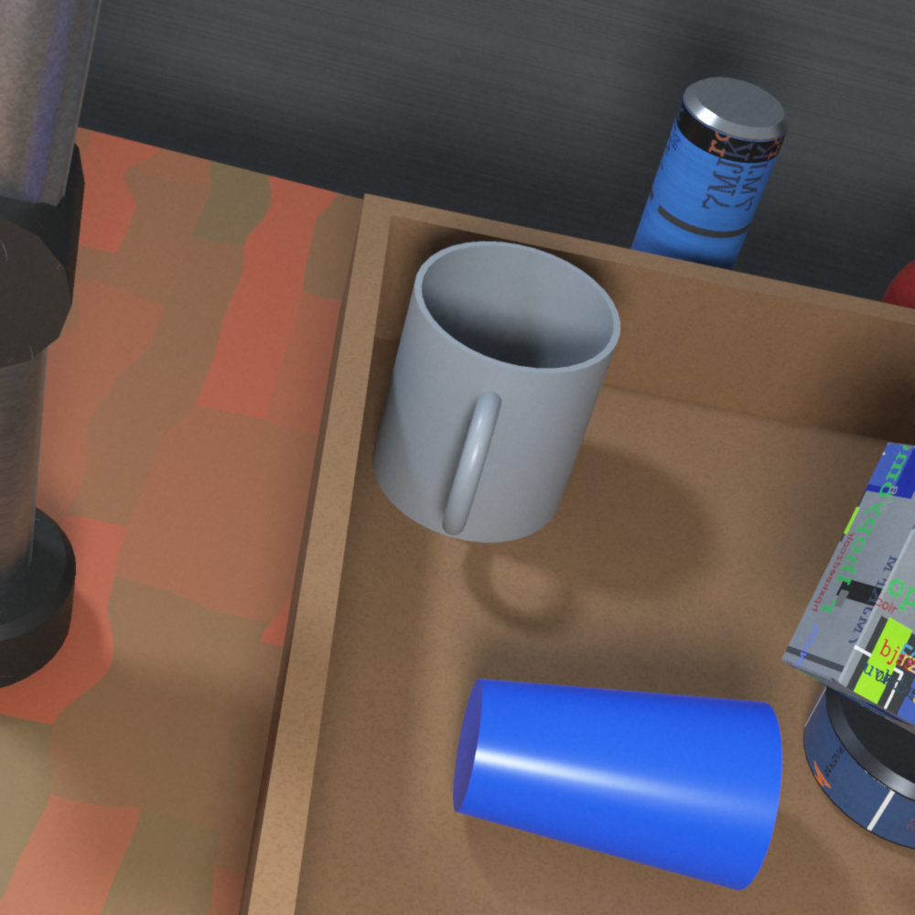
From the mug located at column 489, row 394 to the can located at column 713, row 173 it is 20.5 cm.
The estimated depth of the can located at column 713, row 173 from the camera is 83.2 cm.
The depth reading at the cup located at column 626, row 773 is 60.5 cm.
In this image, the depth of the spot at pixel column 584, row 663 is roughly 71.9 cm.
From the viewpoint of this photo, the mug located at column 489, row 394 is 70.0 cm away.
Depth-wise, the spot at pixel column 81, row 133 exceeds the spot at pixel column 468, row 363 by 23.5 cm.
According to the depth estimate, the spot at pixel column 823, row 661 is 60.0 cm from the camera.
